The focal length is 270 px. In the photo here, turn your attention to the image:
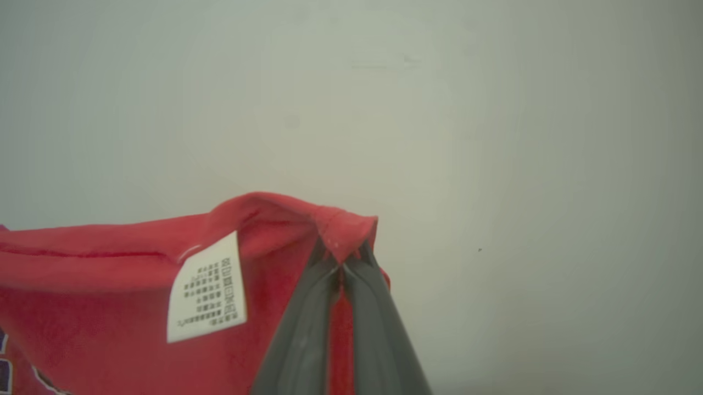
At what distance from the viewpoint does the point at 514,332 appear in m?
0.482

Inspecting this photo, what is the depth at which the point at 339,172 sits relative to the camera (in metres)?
0.448

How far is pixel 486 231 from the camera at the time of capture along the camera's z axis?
17.93 inches

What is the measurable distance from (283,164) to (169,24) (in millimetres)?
288

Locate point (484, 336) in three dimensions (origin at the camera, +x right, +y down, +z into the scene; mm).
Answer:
(243, 222, 487)

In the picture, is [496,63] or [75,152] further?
[75,152]

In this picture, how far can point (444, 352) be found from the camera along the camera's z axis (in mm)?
497

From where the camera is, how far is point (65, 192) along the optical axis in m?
0.487

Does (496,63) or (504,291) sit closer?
(496,63)

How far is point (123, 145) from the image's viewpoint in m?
0.464

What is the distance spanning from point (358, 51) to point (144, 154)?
0.409 metres

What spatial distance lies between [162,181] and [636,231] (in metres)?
0.829

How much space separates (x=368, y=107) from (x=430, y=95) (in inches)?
3.80

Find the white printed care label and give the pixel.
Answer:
(207, 288)

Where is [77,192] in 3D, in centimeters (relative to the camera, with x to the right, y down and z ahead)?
(-52.3, -4.6, 48.5)

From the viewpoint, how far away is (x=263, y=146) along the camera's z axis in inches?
17.64

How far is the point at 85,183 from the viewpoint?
48.1 cm
